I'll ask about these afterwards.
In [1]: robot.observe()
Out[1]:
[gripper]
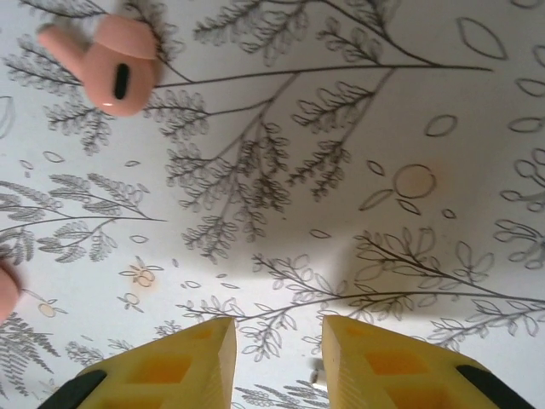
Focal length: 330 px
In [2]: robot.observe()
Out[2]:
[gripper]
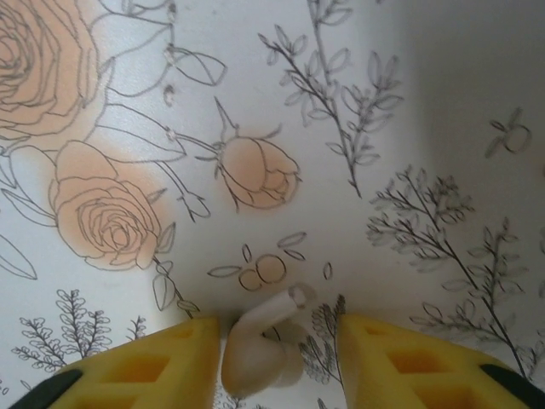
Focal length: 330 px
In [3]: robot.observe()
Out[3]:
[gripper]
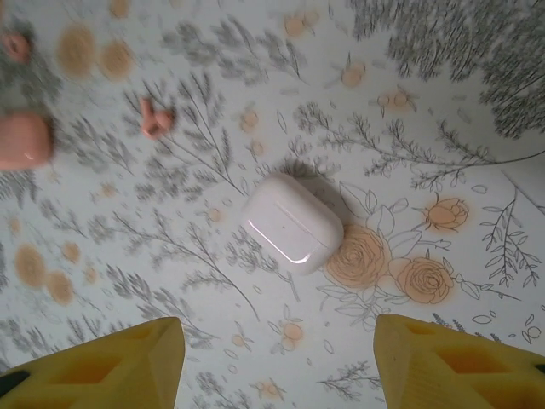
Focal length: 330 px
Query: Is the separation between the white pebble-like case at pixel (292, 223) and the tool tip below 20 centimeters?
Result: yes
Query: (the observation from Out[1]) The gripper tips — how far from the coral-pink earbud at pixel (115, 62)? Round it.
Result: about 8 centimeters
